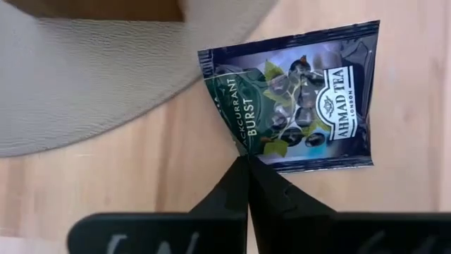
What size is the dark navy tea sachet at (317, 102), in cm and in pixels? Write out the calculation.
Real span ≈ 6.3 cm
Edge pixels: (223, 118), (371, 93)
Span in the image = √((371 - 223)² + (118 - 93)²) = 150 px
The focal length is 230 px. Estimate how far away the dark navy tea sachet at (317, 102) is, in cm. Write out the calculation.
Depth = focal length × real span / span in the image = 230 × 6.3 / 150 = 9.7 cm
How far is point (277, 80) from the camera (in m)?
0.10
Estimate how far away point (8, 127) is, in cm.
10.3
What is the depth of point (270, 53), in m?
0.09
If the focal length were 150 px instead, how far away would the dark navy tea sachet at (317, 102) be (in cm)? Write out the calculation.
Depth = focal length × real span / span in the image = 150 × 6.3 / 150 = 6.3 cm
